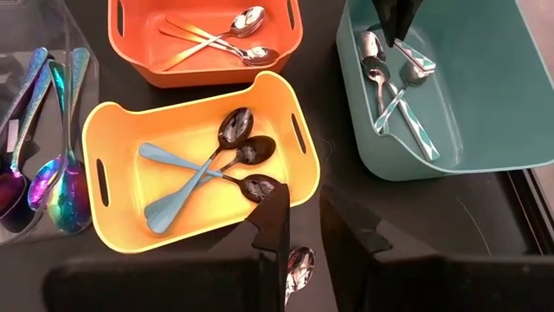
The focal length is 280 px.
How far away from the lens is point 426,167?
0.252 meters

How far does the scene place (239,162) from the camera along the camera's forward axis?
336 mm

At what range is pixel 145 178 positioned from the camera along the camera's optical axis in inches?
12.64

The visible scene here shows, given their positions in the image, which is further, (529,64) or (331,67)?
(331,67)

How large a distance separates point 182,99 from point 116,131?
9.7 cm

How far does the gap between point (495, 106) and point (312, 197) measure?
0.254 m

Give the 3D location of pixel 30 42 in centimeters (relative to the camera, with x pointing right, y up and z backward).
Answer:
(-31.2, 14.4, -35.4)

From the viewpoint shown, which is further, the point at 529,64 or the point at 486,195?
the point at 486,195

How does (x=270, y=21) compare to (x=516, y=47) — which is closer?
(x=516, y=47)

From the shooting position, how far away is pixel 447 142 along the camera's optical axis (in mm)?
392

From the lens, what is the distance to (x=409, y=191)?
0.369 metres

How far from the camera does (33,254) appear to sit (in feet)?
0.946

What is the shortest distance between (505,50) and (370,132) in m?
0.198

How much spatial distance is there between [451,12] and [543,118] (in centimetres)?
19.4

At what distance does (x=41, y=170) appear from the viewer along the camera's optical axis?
0.303 meters

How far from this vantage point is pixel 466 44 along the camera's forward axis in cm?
38.1

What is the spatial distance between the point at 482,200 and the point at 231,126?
352mm

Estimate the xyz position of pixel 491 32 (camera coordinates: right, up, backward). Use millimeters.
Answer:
(268, 153, -345)

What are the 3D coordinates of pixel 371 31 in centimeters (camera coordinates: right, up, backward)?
(14.1, 18.3, -41.1)

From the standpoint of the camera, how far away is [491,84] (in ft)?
1.143

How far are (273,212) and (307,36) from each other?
394 millimetres
